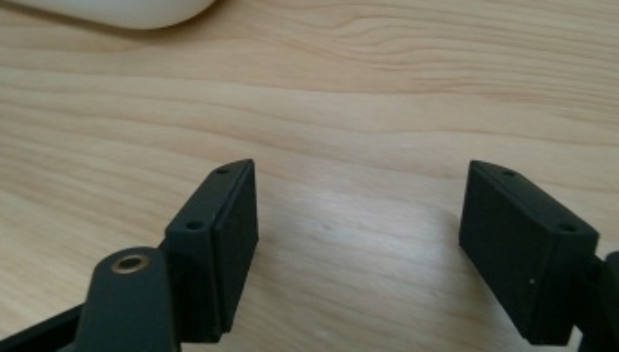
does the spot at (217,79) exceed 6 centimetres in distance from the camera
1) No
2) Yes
2) Yes
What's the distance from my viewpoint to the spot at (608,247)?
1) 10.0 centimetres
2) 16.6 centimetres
1) 10.0 centimetres
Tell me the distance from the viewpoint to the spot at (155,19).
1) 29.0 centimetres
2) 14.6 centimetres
2) 14.6 centimetres
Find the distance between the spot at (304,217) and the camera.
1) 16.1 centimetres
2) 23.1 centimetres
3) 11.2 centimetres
3) 11.2 centimetres
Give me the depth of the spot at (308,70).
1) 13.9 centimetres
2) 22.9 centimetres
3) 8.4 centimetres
1) 13.9 centimetres
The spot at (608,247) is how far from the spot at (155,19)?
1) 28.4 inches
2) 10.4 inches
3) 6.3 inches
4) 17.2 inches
3) 6.3 inches
